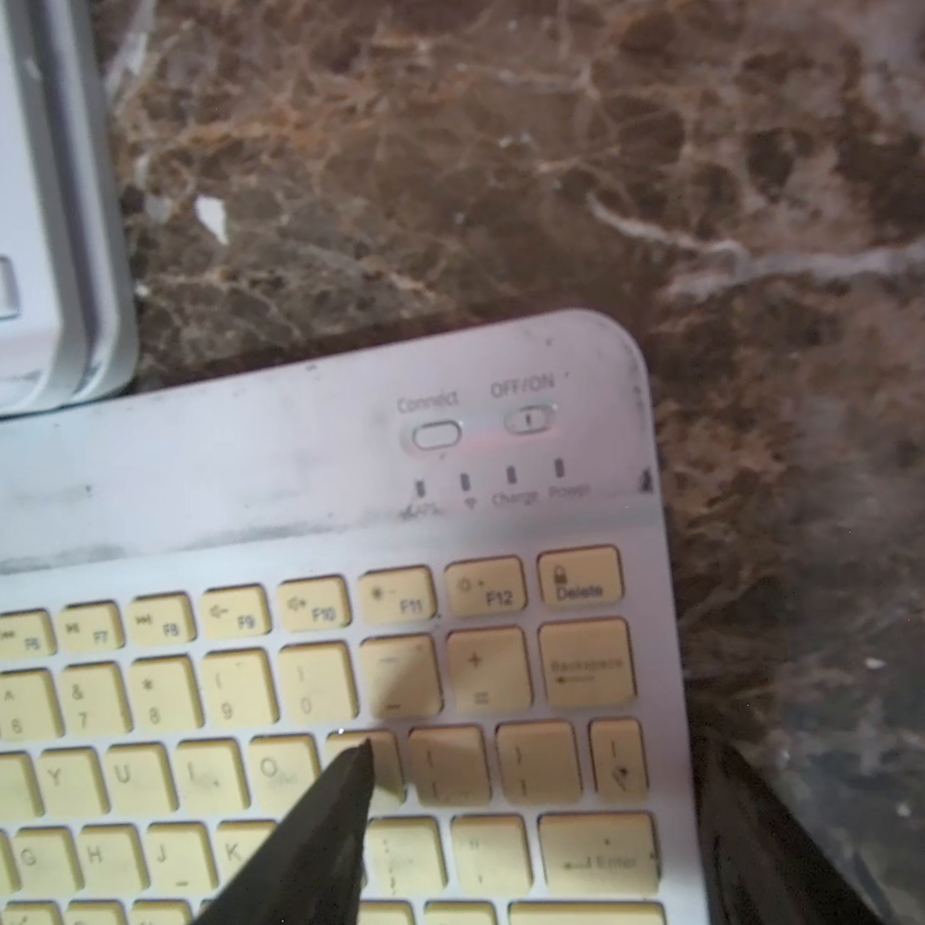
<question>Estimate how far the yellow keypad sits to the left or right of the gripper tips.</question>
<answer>8.6 cm to the left</answer>
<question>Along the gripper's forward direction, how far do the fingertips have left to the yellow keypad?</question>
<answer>~1.1 cm</answer>
